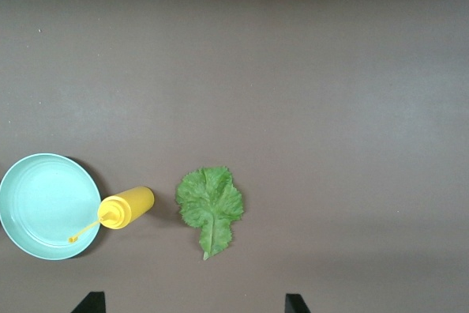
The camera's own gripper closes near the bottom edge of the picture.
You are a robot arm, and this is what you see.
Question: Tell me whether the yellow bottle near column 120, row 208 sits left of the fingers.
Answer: Yes.

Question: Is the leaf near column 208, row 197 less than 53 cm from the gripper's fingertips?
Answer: Yes.

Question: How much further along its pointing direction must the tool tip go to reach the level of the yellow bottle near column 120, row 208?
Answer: 10.2 in.

